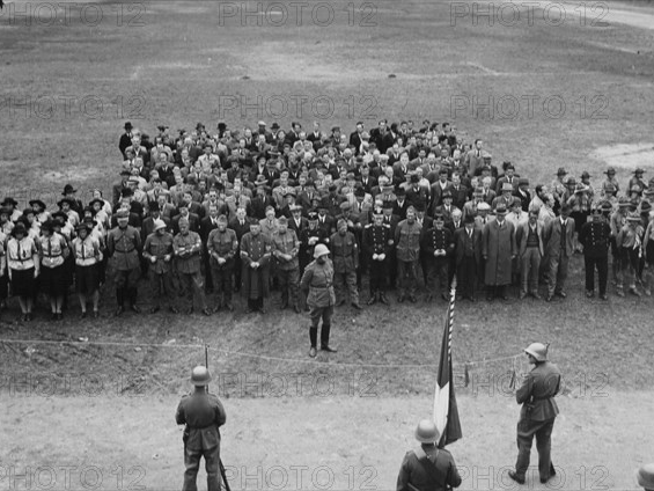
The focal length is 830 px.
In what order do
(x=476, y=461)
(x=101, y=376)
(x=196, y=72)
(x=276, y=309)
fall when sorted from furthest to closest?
(x=196, y=72)
(x=276, y=309)
(x=101, y=376)
(x=476, y=461)

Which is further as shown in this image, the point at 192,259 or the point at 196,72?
the point at 196,72

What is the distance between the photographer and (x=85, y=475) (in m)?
10.1

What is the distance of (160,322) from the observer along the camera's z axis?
47.7 ft

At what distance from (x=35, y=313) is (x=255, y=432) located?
586 centimetres

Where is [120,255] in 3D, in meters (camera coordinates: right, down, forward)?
(-3.63, 0.17, 14.68)

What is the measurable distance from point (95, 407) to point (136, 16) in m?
53.4

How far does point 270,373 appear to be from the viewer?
41.8ft

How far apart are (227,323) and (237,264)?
1443mm

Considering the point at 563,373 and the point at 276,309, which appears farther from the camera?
the point at 276,309

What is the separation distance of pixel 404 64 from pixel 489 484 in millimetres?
34408

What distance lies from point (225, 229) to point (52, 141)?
14.7 metres

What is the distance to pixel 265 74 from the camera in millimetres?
39363

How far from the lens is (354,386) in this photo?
12341 mm

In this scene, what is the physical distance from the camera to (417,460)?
810 centimetres

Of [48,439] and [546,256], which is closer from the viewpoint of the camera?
[48,439]

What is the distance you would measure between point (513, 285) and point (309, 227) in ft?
13.8

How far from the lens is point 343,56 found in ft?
145

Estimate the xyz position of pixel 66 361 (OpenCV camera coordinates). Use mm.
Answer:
(-4075, 1820, 13034)

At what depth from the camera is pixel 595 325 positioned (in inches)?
571

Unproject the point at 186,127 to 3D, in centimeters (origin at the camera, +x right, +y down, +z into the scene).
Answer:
(-492, -413, 2923)

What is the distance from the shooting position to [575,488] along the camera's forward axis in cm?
1001

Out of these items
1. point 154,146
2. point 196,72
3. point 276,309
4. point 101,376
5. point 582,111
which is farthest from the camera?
point 196,72
